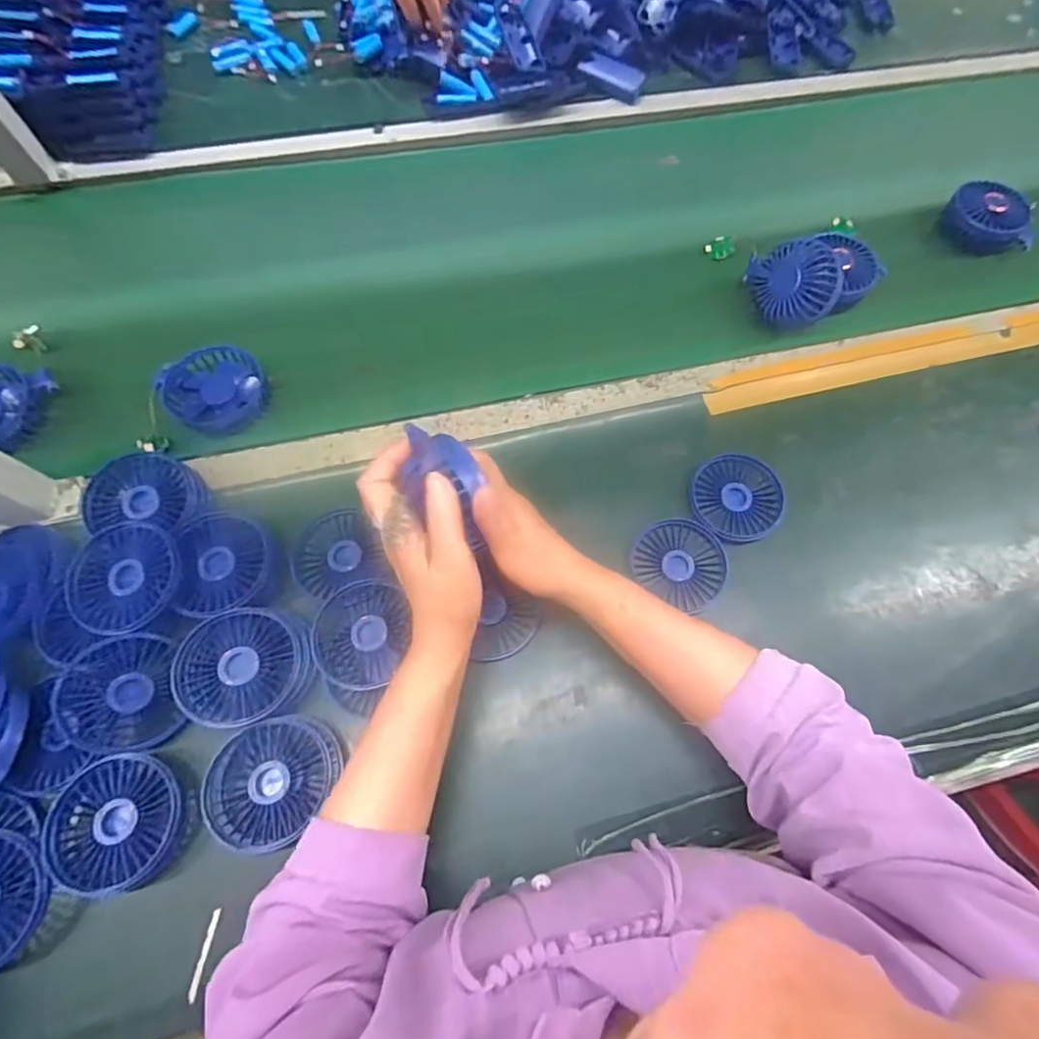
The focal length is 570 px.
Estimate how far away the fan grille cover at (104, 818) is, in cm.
42.4
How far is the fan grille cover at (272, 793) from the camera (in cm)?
44.2
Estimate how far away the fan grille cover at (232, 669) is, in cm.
45.6
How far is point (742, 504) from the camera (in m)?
0.543
